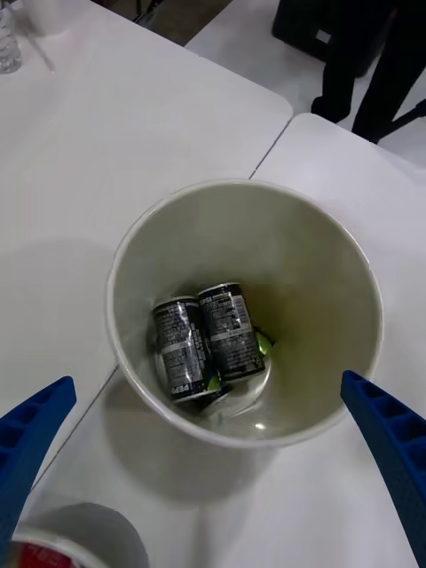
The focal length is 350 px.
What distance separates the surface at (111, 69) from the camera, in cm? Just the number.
65.2

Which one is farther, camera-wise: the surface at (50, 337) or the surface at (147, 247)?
surface at (50, 337)

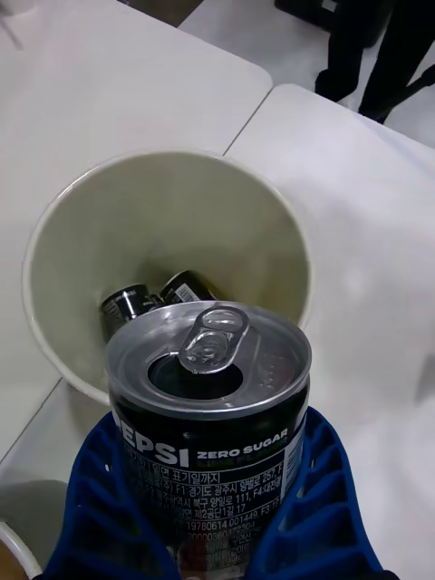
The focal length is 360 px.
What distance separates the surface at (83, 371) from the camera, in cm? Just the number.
26.3

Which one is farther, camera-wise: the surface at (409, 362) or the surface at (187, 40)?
surface at (187, 40)

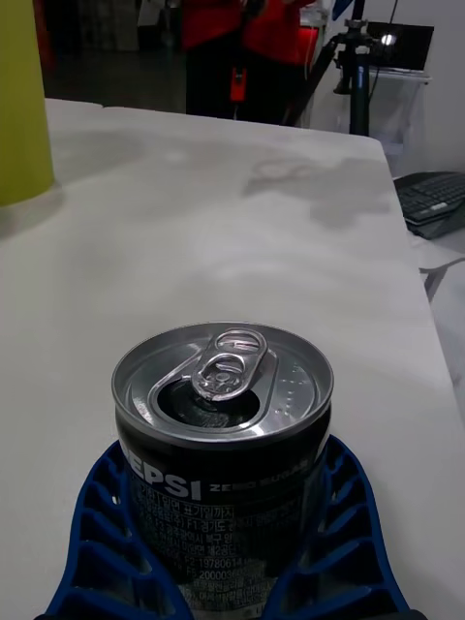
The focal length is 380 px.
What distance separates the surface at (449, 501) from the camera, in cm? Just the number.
18.6

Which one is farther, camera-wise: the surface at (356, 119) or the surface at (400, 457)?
surface at (356, 119)

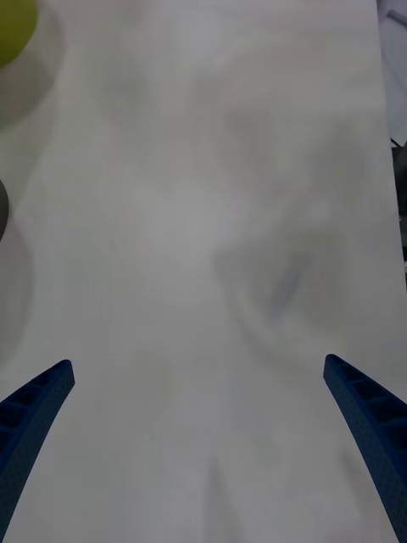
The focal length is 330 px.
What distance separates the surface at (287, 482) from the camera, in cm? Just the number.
28.8

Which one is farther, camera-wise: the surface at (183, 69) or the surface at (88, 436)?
surface at (183, 69)

